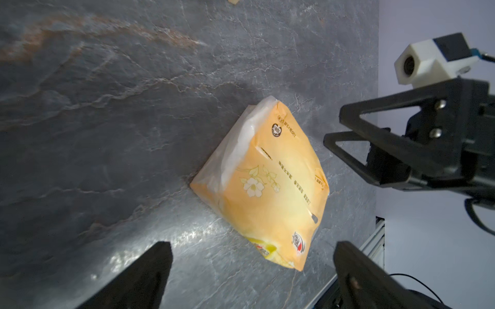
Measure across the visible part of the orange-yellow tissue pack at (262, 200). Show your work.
Real span: about 10.0 cm
Opposite edges: (236, 230), (312, 148)
Span in the image = sqrt((312 - 236)^2 + (230 - 148)^2) = 112 px
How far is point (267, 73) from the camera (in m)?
0.194
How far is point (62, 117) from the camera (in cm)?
9.4
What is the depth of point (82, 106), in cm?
9.9
